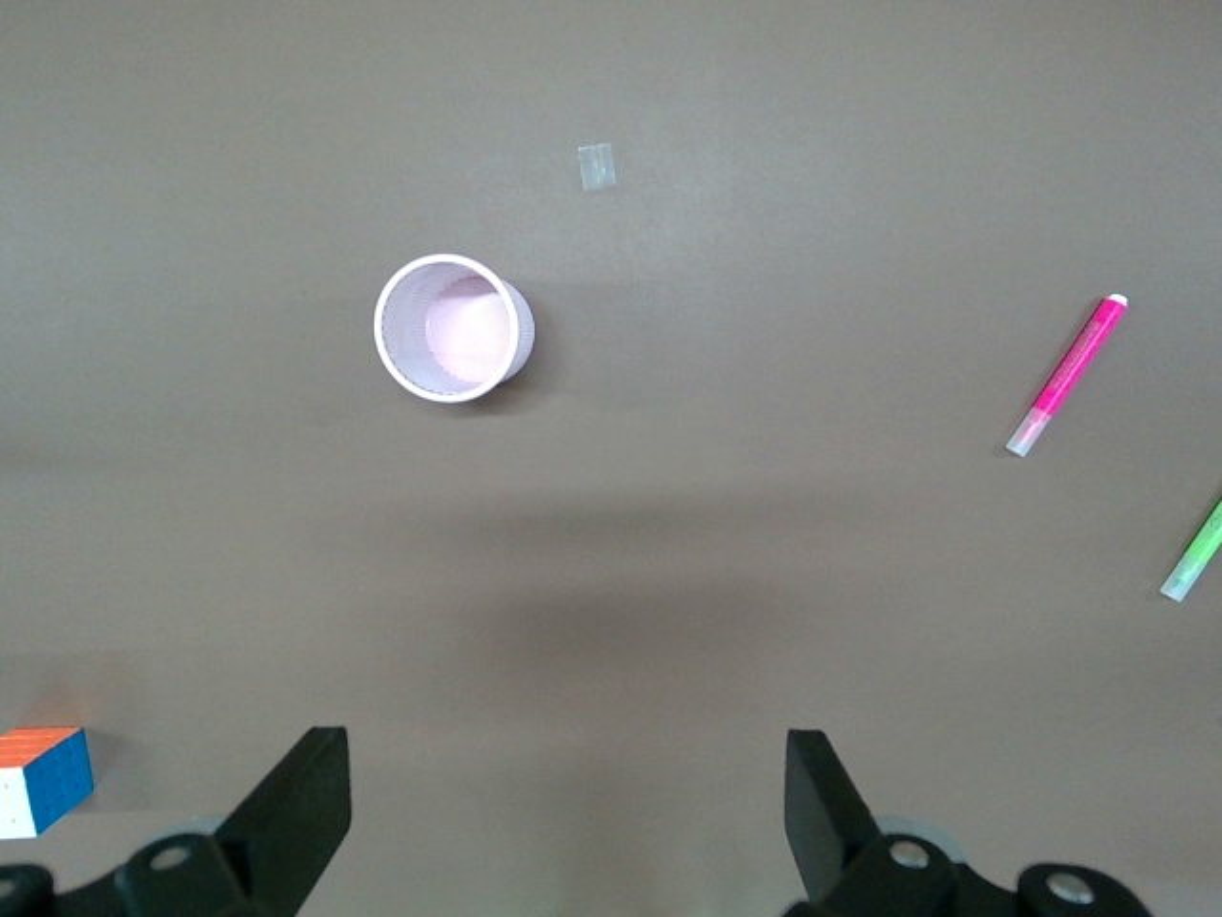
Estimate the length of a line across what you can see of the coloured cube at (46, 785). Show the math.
Actual size ~ 7.9 cm
Endpoints: (46, 726), (46, 830)
Apparent size = 830 - 726 = 104 px
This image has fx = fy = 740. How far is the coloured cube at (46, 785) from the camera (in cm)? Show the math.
Depth = focal length * actual size / apparent size = 740 * 7.9 / 104 = 56.2 cm
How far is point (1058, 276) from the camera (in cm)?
52.0
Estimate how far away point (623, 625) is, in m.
0.585
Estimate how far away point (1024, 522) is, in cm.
55.8
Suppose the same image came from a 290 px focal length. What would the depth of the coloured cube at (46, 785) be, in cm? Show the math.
Depth = focal length * actual size / apparent size = 290 * 7.9 / 104 = 22.0 cm
